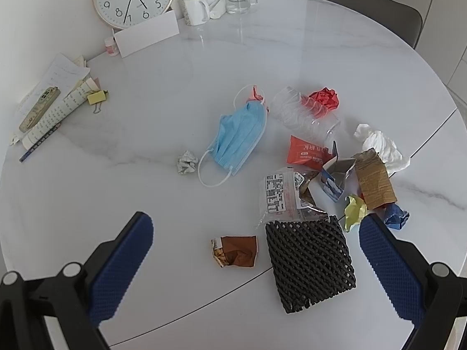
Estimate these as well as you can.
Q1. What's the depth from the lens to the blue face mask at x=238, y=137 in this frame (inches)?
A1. 16.5 inches or so.

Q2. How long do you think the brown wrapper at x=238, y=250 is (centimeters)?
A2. Roughly 6.3 centimeters.

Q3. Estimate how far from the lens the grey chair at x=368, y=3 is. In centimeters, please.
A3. I'd estimate 75.6 centimeters.

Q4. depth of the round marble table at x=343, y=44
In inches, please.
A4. Its depth is about 25.4 inches.

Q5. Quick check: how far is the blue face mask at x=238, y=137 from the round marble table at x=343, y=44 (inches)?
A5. About 17.7 inches.

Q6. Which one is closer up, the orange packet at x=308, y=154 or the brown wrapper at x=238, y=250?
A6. The brown wrapper is closer to the camera.

